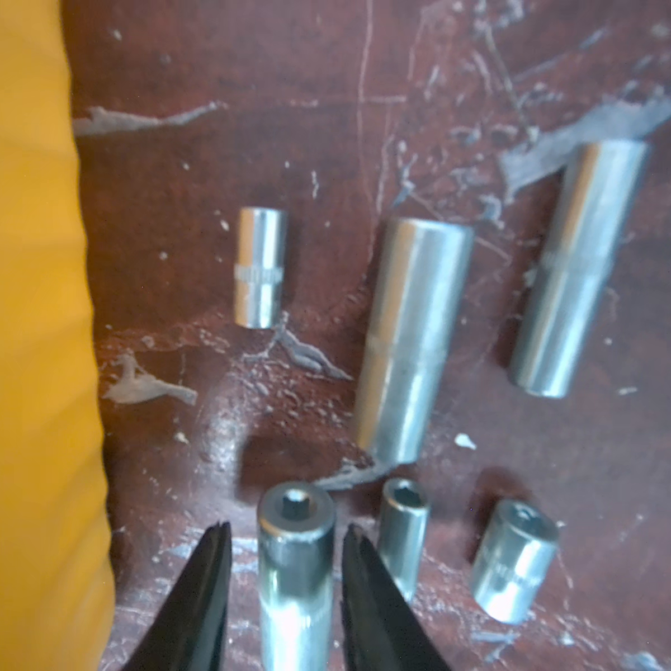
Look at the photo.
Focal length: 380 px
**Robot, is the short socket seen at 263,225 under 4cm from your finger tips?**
No.

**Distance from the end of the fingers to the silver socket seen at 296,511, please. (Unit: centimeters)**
0.8cm.

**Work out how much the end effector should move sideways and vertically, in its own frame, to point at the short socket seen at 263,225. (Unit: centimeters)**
Left: 0.5cm and up: 7.1cm.

